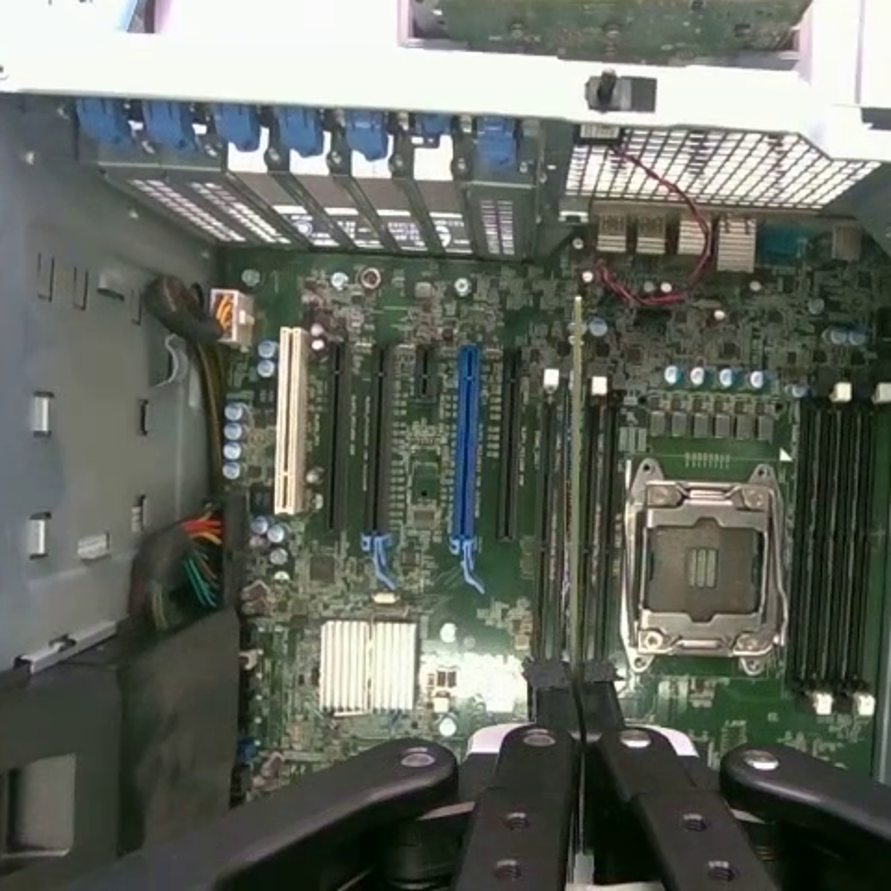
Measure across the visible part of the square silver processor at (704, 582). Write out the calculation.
Actual span ≈ 8.3 cm
Endpoints: (703, 653), (706, 480)
Span in pixels = √((706 − 703)² + (653 − 480)²) = 173 px
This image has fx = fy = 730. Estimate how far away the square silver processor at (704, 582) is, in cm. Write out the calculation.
Distance = focal length × actual span ÷ span in pixels = 730 × 8.3 ÷ 173 = 35.0 cm
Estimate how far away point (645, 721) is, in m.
0.355
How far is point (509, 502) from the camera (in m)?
0.347
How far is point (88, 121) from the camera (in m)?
0.225
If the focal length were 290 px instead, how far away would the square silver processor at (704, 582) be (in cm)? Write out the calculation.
Distance = focal length × actual span ÷ span in pixels = 290 × 8.3 ÷ 173 = 13.9 cm
